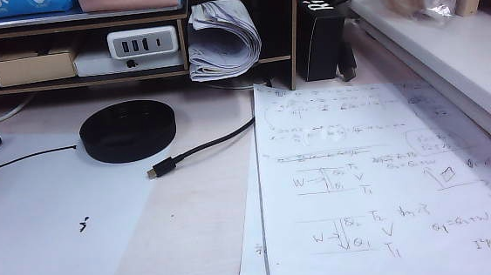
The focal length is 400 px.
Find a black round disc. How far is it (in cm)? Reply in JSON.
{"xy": [126, 130], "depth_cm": 43.1}
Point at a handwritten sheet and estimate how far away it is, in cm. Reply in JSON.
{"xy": [360, 194], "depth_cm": 31.4}
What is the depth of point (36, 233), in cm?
31.6
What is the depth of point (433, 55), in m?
0.40
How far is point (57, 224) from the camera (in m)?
0.32
